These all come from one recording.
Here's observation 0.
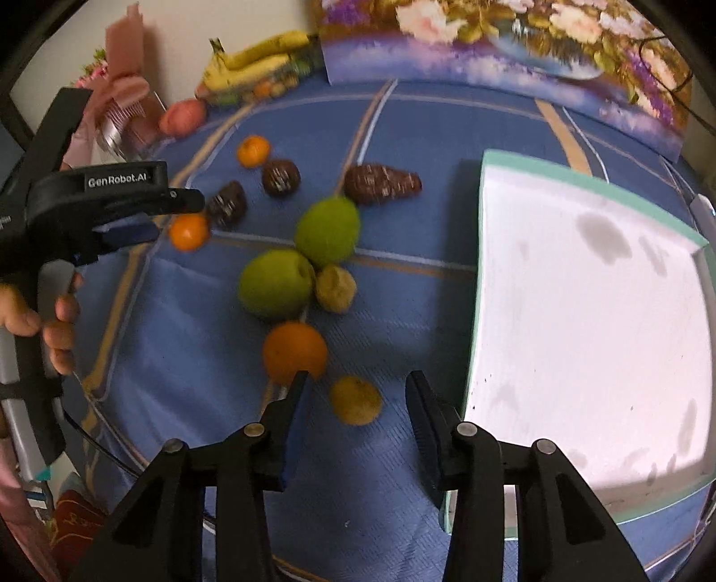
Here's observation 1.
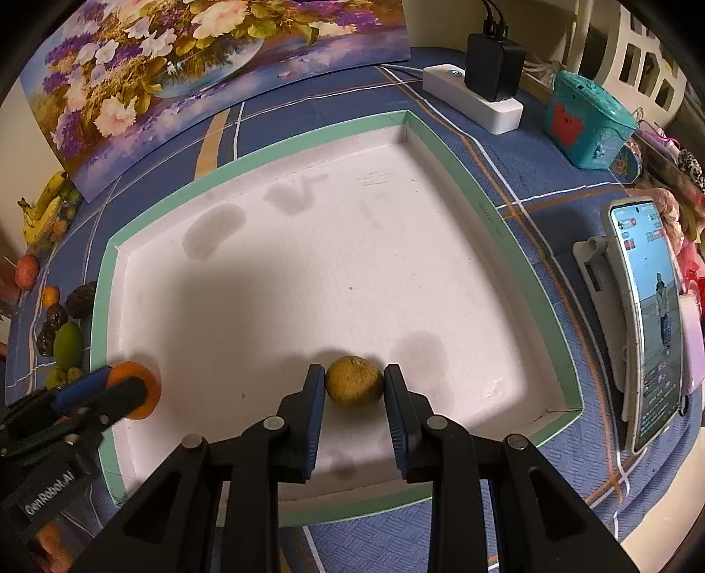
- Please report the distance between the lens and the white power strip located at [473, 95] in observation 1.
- roughly 18.0 centimeters
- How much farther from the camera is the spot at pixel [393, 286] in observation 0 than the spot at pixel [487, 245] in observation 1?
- 2.3 centimeters
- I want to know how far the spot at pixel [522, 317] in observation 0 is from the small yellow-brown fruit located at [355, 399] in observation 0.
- roughly 10.5 centimeters
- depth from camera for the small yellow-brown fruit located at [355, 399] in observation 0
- roughly 12.6 centimeters
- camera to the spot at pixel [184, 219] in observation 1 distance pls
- roughly 19.2 centimeters
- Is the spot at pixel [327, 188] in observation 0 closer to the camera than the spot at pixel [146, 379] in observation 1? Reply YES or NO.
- NO
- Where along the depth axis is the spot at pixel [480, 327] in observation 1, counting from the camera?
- roughly 13.3 centimeters
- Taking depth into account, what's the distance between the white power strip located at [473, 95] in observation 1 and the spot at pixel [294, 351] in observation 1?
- roughly 26.9 centimeters
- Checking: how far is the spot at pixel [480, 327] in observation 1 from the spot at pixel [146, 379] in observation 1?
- roughly 20.0 centimeters
